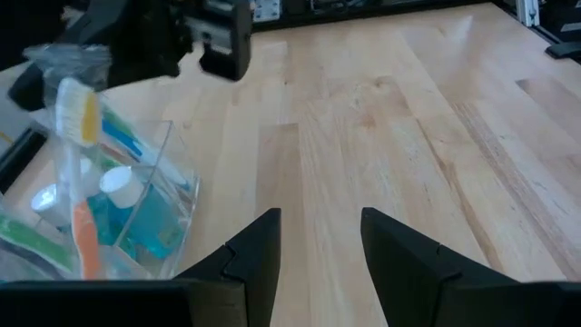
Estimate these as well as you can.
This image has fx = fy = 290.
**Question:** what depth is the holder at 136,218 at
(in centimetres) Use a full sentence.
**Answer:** The estimated depth of the holder at 136,218 from the camera is 21.9 centimetres.

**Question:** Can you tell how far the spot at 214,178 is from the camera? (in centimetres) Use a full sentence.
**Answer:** The z-distance from the camera to the spot at 214,178 is 31.4 centimetres.

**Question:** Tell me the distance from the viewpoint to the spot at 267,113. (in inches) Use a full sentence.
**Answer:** From the lens, the spot at 267,113 is about 14.9 inches away.

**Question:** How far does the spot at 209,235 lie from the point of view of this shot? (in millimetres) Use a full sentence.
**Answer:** In this image, the depth of the spot at 209,235 is roughly 267 millimetres.

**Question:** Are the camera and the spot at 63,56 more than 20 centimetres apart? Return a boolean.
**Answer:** False

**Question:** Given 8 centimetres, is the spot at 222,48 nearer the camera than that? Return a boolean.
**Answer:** False

